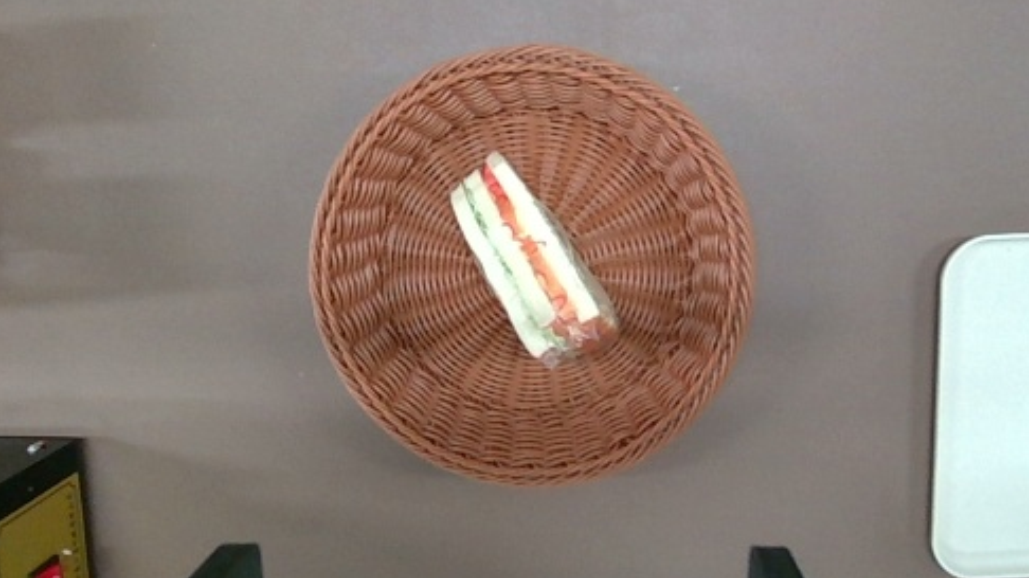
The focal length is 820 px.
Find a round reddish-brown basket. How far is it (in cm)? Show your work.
Location: (388, 335)
Edge pixels: (310, 266), (752, 266)
Apparent span = 752 - 310 = 442 px
Actual span ≈ 29.0 cm
Depth = focal length · actual span / apparent span = 820 · 29.0 / 442 = 53.8 cm
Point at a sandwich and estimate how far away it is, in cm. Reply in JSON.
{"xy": [530, 259], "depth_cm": 49.3}
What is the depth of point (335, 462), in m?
0.621
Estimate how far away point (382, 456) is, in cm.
62.0
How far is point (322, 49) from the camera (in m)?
0.569
